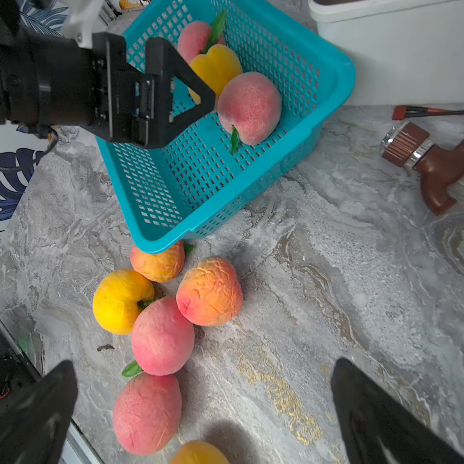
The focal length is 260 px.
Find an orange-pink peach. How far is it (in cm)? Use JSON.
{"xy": [208, 294], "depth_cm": 27.0}
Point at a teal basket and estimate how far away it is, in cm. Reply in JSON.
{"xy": [183, 186], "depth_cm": 40.4}
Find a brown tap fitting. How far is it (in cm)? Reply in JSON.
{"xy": [410, 150], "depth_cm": 25.0}
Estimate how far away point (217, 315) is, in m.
0.273
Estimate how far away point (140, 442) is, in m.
0.261
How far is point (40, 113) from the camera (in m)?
0.179
